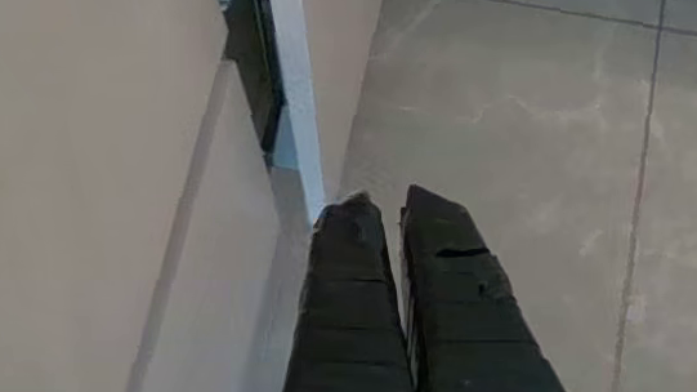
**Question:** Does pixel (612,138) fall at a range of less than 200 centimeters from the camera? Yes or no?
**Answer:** yes

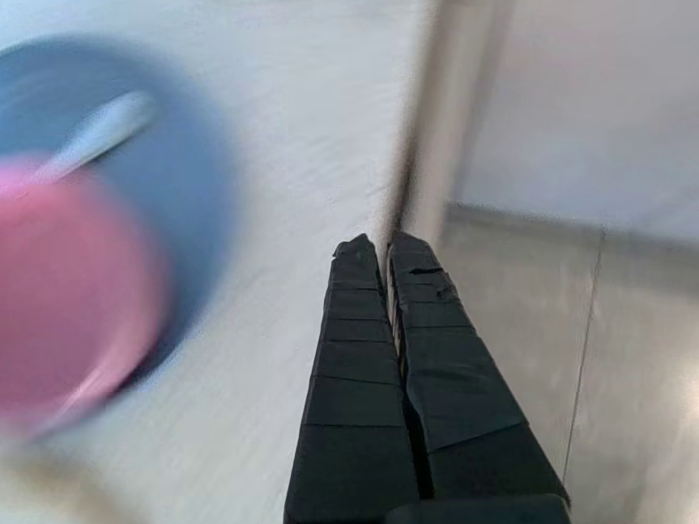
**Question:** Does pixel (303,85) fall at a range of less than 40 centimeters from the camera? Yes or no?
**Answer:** yes

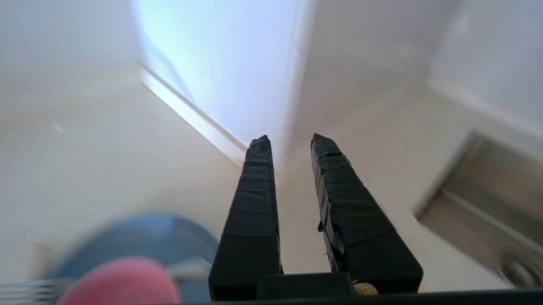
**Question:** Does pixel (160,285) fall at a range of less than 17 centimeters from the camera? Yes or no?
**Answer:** no

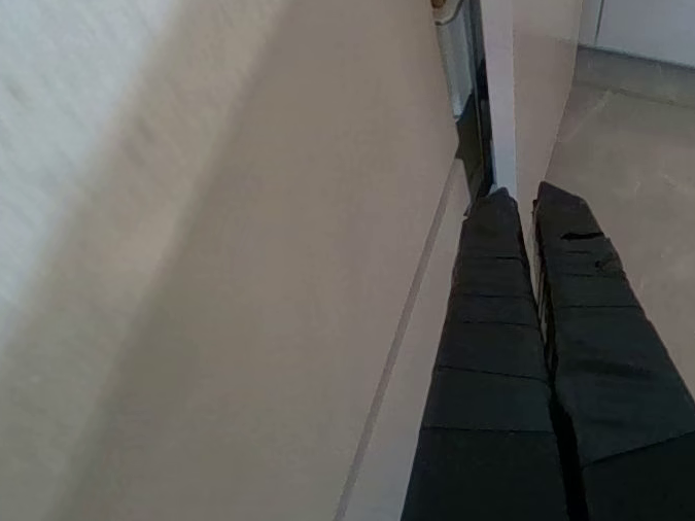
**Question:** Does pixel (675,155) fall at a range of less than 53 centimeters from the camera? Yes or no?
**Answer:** no

